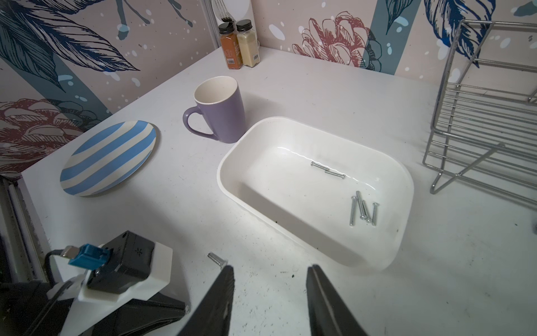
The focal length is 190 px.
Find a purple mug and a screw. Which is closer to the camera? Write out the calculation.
Purple mug: at (219, 86), depth ≈ 36.4 cm
Screw: at (375, 204), depth ≈ 28.0 cm
Comparison: 28.0 < 36.4
Answer: screw
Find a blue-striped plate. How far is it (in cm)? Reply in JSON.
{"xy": [116, 151], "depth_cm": 42.5}
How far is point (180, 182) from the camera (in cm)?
35.5
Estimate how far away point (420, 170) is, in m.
0.309
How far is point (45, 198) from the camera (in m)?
0.378
